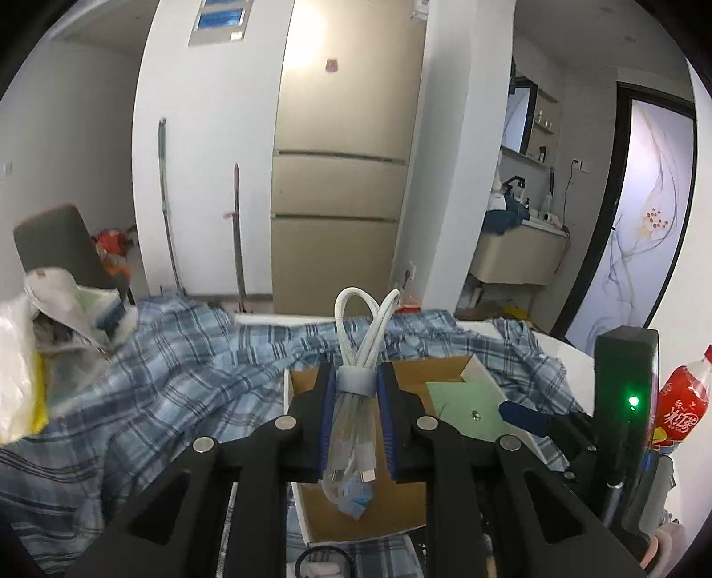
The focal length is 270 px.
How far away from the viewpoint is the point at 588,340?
144.7 centimetres

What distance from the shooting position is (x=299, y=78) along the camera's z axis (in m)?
0.71

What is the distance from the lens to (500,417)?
218mm

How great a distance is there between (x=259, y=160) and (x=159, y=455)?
1447 mm

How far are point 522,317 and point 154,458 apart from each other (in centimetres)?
242.9

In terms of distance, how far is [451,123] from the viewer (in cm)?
106.7

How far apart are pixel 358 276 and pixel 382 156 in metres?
0.53

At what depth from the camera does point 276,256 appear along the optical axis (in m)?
1.08

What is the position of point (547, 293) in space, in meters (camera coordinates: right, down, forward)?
(1.543, -0.056, 1.820)

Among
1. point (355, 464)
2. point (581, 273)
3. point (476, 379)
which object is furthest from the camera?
point (581, 273)

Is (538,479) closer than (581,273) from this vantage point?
Yes

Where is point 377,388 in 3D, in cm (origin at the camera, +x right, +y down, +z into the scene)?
(1.0, 3.9, 11.6)

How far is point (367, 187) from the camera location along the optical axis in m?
1.00

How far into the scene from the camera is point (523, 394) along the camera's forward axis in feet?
1.05

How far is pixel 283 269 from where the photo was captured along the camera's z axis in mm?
1115

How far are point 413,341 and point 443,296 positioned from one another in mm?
1156

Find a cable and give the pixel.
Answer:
(362, 355)
